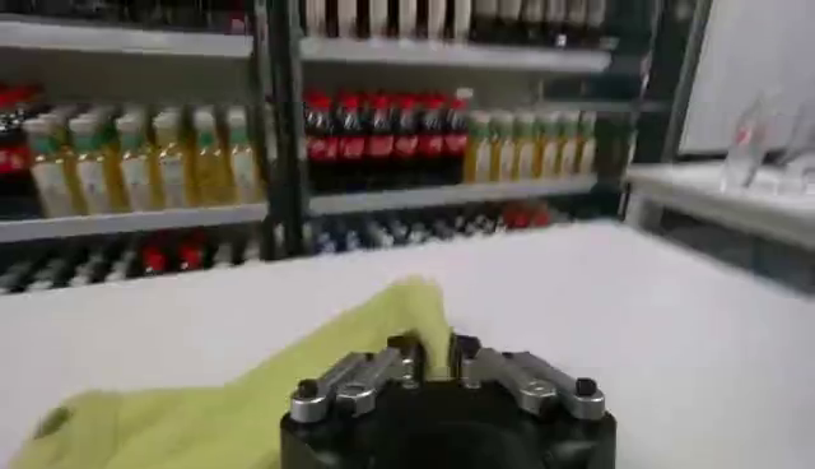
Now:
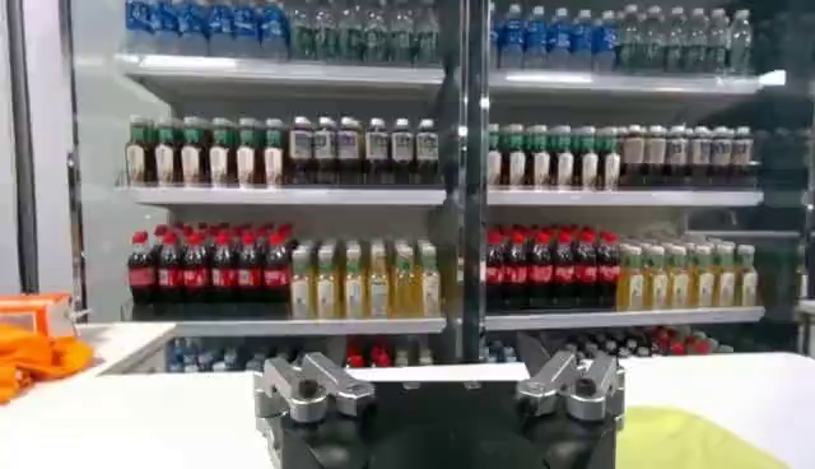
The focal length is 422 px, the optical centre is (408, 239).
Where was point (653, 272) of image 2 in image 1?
[500, 143]
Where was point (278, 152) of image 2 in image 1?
out of view
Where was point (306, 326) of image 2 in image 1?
[75, 225]
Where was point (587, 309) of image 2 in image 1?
[431, 185]
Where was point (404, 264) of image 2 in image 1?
[204, 137]
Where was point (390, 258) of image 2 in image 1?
[184, 129]
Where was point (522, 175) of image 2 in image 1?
[354, 21]
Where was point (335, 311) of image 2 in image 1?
[113, 202]
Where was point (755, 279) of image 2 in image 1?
[593, 149]
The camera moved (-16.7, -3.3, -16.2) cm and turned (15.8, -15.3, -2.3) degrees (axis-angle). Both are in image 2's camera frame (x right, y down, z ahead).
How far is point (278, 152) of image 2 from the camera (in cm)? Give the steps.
Match in image 1: out of view, so can't triangulate
Depth by eye ≈ 114.9 cm
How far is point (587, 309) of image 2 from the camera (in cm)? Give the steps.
Match in image 1: (431, 185)
Lens distortion: small
With the camera's turn undone = (431, 185) rotated by (-15.8, 15.3, 2.3) degrees = (549, 306)
Parallax in x = 549 − 587 = -38 px
Pixels from centre = 549 − 408 = 141 px
Depth = (focal length × move right − pixels from centre × move ahead) / parallax = (422 × (-16.7) − 141 × (-16.2)) / (-38) = (-7047.4 − (-2284.2)) / (-38) = -4763.2 / (-38) = 125.3 cm
